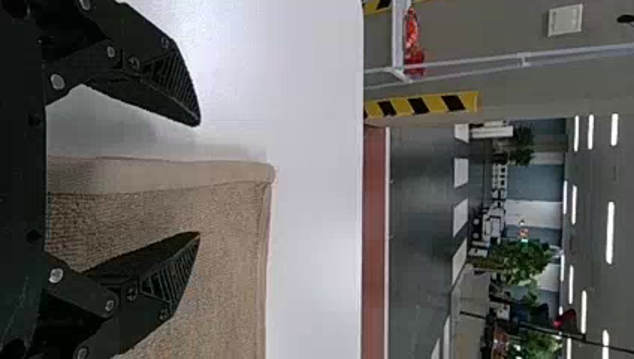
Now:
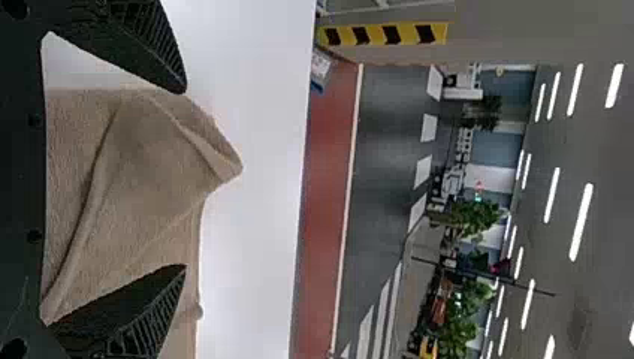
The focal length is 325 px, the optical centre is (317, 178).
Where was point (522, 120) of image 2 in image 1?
[560, 149]
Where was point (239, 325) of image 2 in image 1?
out of view
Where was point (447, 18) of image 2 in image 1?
[475, 89]
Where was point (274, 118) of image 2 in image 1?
[329, 329]
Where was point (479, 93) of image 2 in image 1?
[509, 130]
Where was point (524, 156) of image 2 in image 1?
[568, 187]
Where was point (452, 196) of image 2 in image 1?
[495, 239]
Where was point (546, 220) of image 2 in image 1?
[609, 261]
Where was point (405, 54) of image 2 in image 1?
[434, 119]
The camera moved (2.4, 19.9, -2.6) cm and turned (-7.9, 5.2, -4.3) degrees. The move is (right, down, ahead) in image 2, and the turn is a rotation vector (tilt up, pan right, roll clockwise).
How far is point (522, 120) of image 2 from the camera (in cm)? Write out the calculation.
Same point in image 1: (560, 149)
Lens distortion: small
With the camera's turn undone = (560, 149) rotated by (7.9, -5.2, 4.3) degrees = (524, 123)
Disparity in y = 123 − 120 = 3 px, too small to triangulate
Depth by eye ≈ 1236.7 cm
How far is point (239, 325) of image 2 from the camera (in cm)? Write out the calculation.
Same point in image 1: out of view, so can't triangulate
Depth by eye ≈ 42.5 cm
